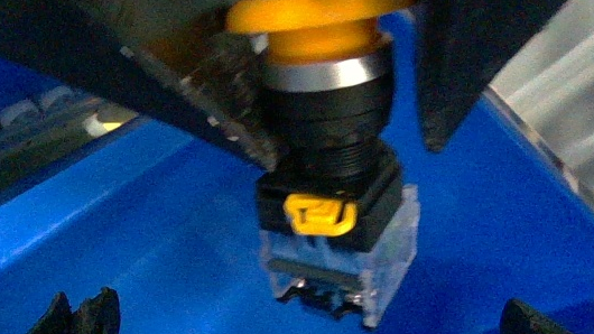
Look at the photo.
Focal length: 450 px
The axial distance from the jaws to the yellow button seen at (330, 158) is 1.0 cm.
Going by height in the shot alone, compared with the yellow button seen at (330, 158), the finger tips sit lower.
